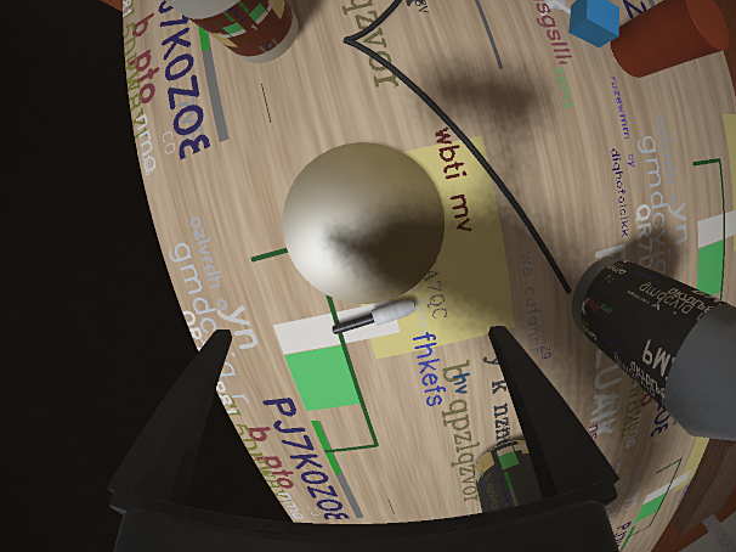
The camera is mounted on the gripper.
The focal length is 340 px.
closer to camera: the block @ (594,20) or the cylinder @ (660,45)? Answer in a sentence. The cylinder is closer to the camera.
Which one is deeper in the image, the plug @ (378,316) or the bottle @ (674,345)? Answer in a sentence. The farther one is the plug.
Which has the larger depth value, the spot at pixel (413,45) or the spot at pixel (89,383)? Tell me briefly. the spot at pixel (89,383)
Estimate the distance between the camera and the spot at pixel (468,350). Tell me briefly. Close to 23.3 cm.
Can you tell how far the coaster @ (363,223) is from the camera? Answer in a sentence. It's about 21.0 cm away.
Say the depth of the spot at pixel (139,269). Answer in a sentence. The camera is 46.8 cm from the spot at pixel (139,269).
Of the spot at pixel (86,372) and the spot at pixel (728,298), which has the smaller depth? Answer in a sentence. That's the spot at pixel (728,298).
